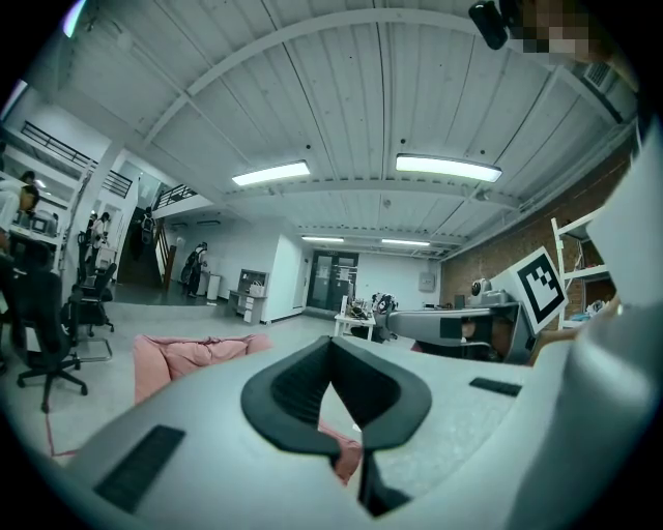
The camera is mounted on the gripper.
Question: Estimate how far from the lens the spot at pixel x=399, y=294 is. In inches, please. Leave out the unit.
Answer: 188.5

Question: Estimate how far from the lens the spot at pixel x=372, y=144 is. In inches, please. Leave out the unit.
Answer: 63.0

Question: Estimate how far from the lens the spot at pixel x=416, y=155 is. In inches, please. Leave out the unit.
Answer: 50.1

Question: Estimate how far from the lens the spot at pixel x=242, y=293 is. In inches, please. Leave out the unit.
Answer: 137.4

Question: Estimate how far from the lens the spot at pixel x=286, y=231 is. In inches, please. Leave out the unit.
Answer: 166.6

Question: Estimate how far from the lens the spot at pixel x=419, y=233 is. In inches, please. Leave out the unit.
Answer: 152.1

